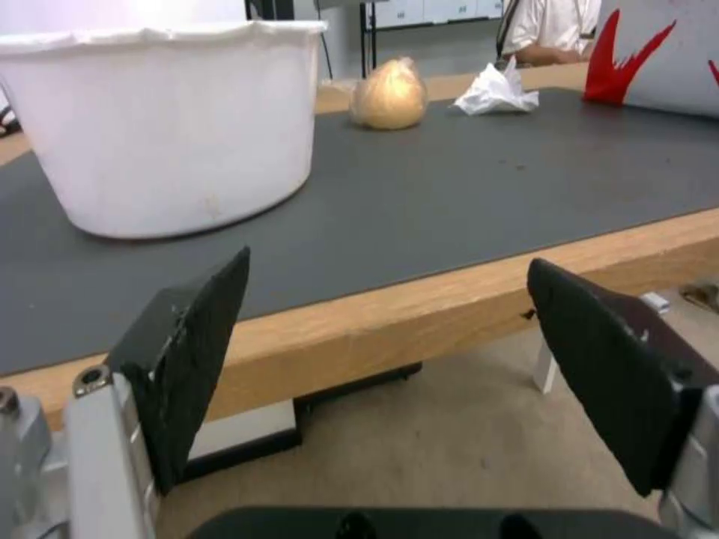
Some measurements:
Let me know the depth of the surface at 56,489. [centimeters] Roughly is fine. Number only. 7
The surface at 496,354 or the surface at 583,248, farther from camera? surface at 496,354
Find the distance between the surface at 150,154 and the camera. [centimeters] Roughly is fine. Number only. 21
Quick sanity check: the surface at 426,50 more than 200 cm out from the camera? Yes.
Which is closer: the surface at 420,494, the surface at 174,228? surface at 174,228
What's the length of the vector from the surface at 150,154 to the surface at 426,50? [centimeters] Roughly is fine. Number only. 323
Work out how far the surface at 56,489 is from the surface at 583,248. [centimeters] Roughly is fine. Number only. 24
